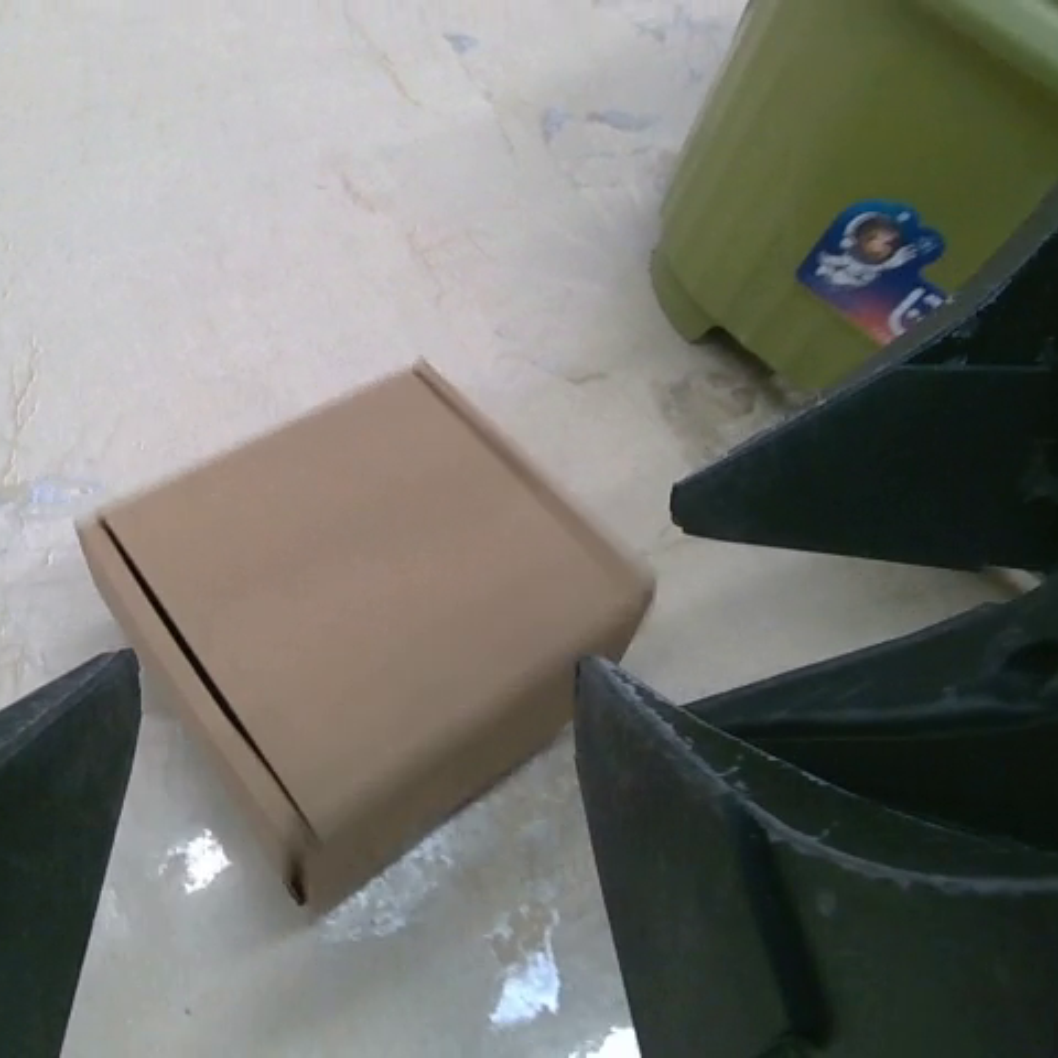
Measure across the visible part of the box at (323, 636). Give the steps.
Physical span ≈ 11.4 cm
Edges: (192, 725), (547, 487)
Span in pixels = √((547 − 192)² + (725 − 487)²) = 427 px
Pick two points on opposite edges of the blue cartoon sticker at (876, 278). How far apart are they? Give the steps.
Physical span ≈ 3.8 cm
Edges: (848, 316), (920, 221)
Span in pixels = √((920 − 848)² + (316 − 221)²) = 119 px
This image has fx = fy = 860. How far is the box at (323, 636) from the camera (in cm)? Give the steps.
Distance = focal length × physical span ÷ span in pixels = 860 × 11.4 ÷ 427 = 23.0 cm
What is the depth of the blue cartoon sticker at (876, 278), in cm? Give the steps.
Distance = focal length × physical span ÷ span in pixels = 860 × 3.8 ÷ 119 = 27.5 cm
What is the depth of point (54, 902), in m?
0.109
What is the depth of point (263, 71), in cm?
40.7
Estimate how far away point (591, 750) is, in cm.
13.3
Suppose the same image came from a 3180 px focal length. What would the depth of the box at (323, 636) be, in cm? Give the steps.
Distance = focal length × physical span ÷ span in pixels = 3180 × 11.4 ÷ 427 = 84.9 cm
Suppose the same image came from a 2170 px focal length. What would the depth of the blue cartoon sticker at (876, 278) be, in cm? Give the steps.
Distance = focal length × physical span ÷ span in pixels = 2170 × 3.8 ÷ 119 = 69.3 cm
